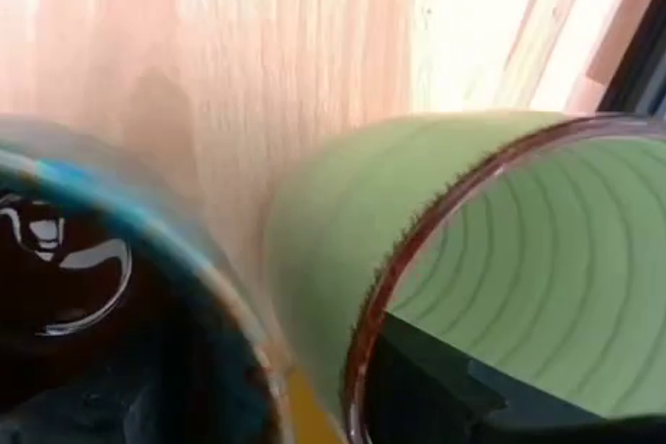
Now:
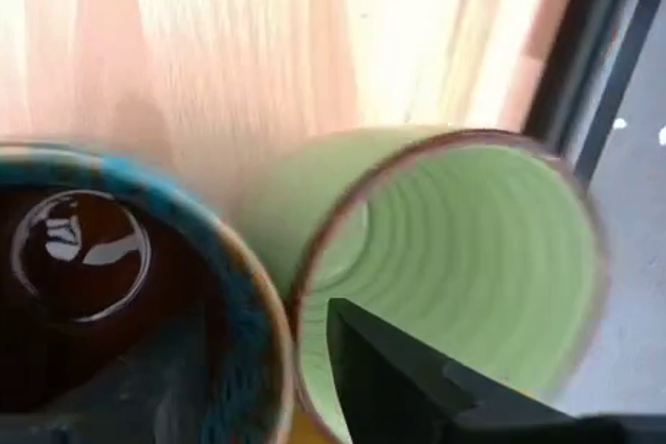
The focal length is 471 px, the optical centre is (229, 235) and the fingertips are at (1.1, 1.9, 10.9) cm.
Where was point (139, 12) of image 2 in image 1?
out of view
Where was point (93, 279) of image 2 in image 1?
[69, 284]
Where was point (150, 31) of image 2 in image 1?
[185, 5]
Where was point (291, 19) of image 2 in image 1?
[346, 5]
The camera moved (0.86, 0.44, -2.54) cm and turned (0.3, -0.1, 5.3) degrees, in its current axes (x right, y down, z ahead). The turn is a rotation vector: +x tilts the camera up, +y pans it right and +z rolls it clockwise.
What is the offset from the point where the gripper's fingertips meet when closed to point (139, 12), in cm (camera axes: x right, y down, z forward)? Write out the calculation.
Same point in image 1: out of view, so can't triangulate
Depth by eye ~ 17.6 cm
Right of the camera = (x - centre x) * depth / focal length = (139 - 229) * 17.6 / 471 = -3.4 cm
Down from the camera = (y - centre y) * depth / focal length = (12 - 235) * 17.6 / 471 = -8.3 cm
From the fingertips = (right, down, depth) - fingertips = (-3.4, -8.3, 17.6) - (1.1, 1.9, 10.9) = (-4.5, -10.2, 6.7) cm
Between the fingers? no
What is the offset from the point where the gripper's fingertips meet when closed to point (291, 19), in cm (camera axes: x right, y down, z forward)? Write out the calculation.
Same point in image 1: (346, 5)
Lens distortion: small
Corrected for the turn = (346, 5) rotated by (-0.3, 0.1, -5.3) degrees = (325, -2)
Disparity in x = 325 - 291 = 34 px
Pixels from centre = 325 - 229 = 96 px
Depth = (focal length * move right - pixels from centre * move ahead) / disparity = (471 * 0.86 - 96 * (-2.54)) / 34 = (405.06 - (-243.84)) / 34 = 648.9 / 34 = 19.1 cm
Right of the camera = (x - centre x) * depth / focal length = (291 - 229) * 19.1 / 471 = 2.5 cm
Down from the camera = (y - centre y) * depth / focal length = (19 - 235) * 19.1 / 471 = -8.8 cm
From the fingertips = (right, down, depth) - fingertips = (2.5, -8.8, 19.1) - (1.1, 1.9, 10.9) = (1.4, -10.7, 8.2) cm
Between the fingers? no
